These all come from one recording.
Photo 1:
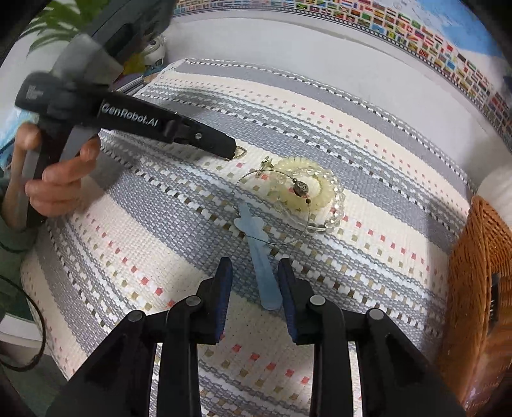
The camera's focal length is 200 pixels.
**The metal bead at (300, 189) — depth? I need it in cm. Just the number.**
14.9

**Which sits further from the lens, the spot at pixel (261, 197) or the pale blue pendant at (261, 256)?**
spot at pixel (261, 197)

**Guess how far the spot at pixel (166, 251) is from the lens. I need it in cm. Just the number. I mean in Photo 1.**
13.1

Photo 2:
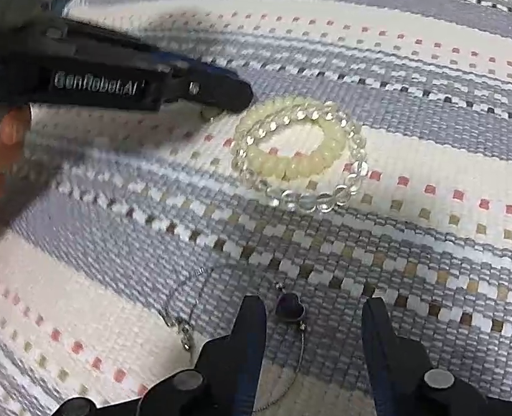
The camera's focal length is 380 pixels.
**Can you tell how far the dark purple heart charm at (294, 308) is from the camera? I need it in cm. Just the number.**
13.8

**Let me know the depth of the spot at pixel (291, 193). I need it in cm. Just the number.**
16.8

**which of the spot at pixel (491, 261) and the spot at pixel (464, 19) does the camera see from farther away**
spot at pixel (464, 19)

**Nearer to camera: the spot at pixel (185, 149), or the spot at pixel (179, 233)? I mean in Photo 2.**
spot at pixel (179, 233)

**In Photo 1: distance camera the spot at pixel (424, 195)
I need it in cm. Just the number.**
16.5

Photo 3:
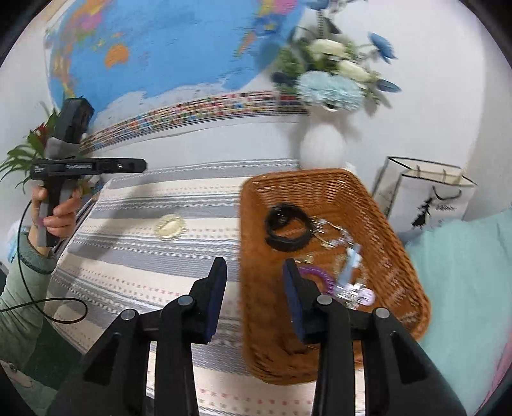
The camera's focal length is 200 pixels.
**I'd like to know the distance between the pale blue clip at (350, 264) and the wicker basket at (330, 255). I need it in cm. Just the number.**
3.1

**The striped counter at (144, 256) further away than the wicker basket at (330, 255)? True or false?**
True.

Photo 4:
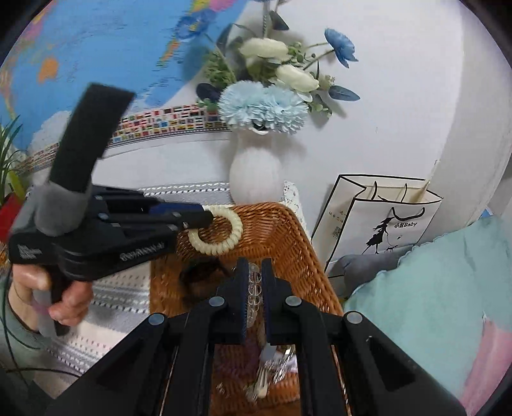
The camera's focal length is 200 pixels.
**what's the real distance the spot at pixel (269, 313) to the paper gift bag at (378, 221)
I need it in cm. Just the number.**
41.2

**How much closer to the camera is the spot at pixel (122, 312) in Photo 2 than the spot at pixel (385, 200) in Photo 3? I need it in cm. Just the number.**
29.1

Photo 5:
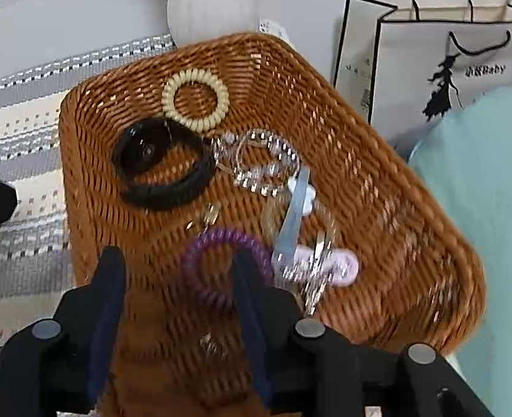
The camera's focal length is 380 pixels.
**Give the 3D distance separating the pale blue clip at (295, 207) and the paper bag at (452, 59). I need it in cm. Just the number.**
36.6

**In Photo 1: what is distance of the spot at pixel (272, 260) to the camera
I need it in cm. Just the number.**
13.1

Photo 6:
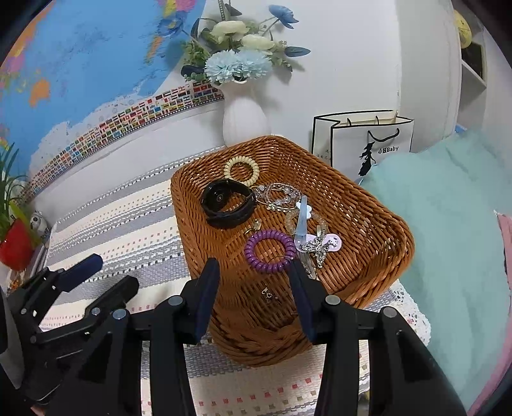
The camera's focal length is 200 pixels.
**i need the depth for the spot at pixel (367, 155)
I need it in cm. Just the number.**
44.7

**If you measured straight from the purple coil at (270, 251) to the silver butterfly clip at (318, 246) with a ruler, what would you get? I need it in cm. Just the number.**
5.1

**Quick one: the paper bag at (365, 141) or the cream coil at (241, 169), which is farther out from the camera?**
paper bag

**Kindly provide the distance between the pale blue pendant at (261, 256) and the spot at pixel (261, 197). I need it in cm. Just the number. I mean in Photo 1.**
4.9

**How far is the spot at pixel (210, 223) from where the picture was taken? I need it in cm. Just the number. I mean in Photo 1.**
14.4

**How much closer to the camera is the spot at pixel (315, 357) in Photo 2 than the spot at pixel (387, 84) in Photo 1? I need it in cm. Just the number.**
6.6

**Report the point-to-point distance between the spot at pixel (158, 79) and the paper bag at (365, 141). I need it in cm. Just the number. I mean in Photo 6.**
49.8

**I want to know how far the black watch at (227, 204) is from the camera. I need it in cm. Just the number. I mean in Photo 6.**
28.3

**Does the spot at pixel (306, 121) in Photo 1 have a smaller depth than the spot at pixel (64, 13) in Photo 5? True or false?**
True.

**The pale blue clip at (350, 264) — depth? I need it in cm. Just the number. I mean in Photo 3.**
21.7

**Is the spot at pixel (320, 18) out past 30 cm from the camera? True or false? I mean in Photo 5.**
True.

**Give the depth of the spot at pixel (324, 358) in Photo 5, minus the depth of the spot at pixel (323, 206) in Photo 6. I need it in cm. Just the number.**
-15.8

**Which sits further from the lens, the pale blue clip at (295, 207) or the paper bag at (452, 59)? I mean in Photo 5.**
paper bag

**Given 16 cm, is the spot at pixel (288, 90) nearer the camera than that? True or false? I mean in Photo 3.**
False.

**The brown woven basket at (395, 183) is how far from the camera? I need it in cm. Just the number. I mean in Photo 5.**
21.0

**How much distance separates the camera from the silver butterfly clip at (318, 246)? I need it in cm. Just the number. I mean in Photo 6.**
19.4

